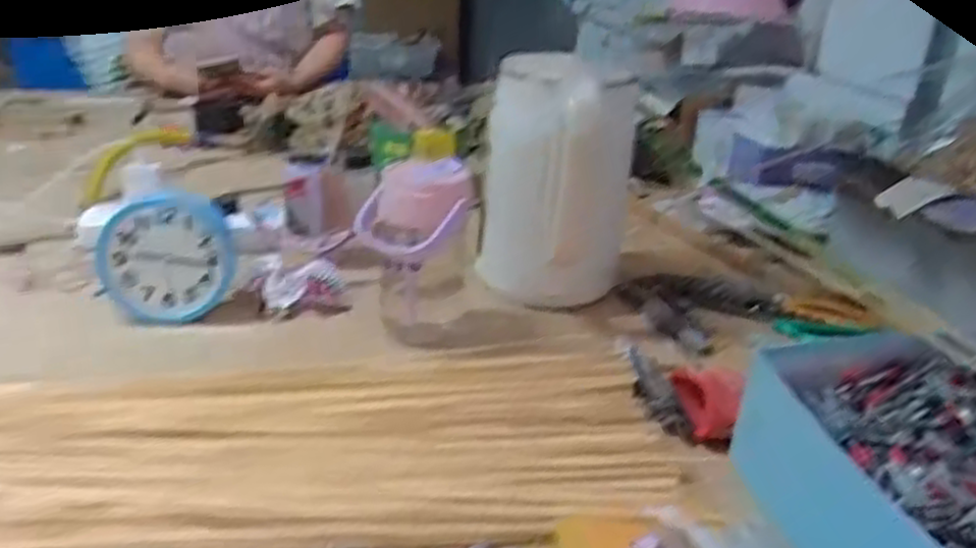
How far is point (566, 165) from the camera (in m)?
0.769
